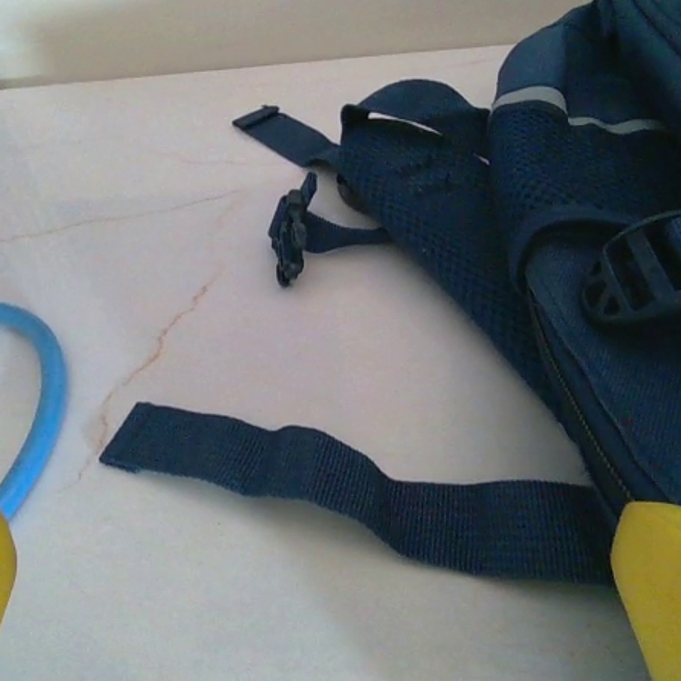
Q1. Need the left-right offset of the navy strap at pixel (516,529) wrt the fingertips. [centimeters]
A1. That's 5.5 centimeters right.

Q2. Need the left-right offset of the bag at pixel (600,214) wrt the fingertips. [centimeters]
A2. That's 8.4 centimeters right.

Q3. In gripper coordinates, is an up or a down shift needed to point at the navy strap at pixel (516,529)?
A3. Move the gripper down.

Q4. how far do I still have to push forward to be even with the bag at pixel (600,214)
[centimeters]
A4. 9.9 centimeters from the fingertips.

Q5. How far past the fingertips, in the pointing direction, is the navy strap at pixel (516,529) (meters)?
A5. Still 0.049 meters.

